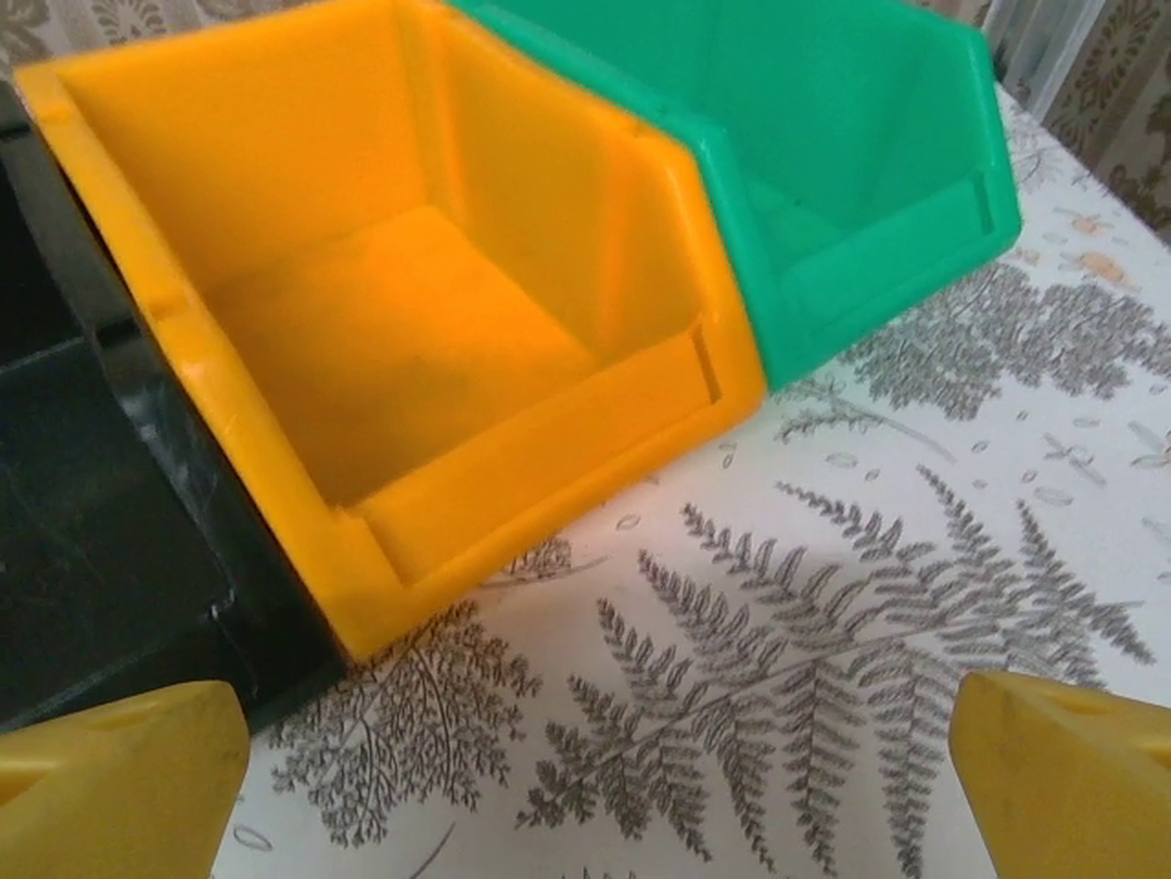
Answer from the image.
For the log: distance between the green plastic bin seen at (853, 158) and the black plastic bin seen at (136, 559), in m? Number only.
0.267
